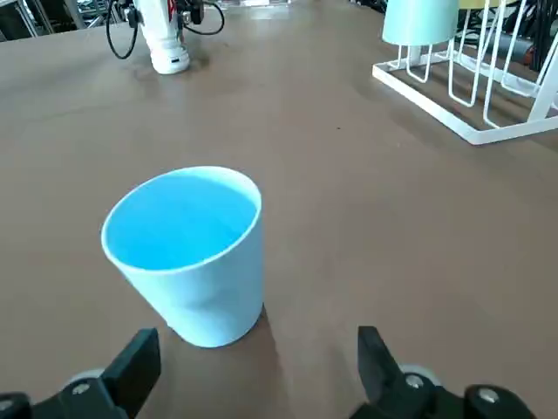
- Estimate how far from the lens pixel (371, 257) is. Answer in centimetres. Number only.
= 23.7
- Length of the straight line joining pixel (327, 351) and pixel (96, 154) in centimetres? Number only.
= 35.1
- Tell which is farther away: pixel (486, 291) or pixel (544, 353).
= pixel (486, 291)
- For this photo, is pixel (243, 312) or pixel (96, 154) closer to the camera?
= pixel (243, 312)
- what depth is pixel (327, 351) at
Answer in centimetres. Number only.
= 18.9
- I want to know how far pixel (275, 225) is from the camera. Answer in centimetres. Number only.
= 27.2
